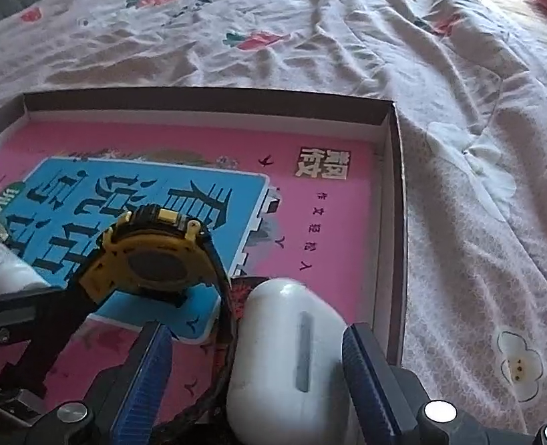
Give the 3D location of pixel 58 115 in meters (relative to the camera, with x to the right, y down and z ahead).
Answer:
(-0.176, -0.089, 0.299)

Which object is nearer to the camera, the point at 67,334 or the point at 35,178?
the point at 67,334

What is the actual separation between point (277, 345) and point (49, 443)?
0.069 m

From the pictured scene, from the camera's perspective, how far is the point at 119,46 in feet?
1.344

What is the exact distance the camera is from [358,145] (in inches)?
9.97

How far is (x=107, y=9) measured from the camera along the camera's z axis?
55.0 cm

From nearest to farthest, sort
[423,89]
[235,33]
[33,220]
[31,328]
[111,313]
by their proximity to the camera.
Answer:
1. [31,328]
2. [111,313]
3. [33,220]
4. [423,89]
5. [235,33]

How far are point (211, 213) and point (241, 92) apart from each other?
97 mm

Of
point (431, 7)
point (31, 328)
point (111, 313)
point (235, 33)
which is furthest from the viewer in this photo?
point (431, 7)

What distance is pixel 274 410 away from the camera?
9.9 cm

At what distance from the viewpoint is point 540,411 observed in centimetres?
13.3

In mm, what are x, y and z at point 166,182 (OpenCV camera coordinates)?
(-62, -24, 234)

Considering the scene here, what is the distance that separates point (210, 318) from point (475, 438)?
11.8 cm

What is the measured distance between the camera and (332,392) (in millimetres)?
111

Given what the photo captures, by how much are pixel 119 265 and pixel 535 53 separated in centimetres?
54.1

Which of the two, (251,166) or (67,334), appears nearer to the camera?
(67,334)

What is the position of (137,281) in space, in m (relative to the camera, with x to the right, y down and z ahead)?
(-0.056, 0.024, 0.162)

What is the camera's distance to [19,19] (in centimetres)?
56.7

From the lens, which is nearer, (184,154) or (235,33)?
(184,154)

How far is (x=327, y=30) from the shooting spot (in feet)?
1.383

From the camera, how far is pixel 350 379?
103mm

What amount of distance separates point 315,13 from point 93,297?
1.462 ft

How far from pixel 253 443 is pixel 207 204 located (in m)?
0.140
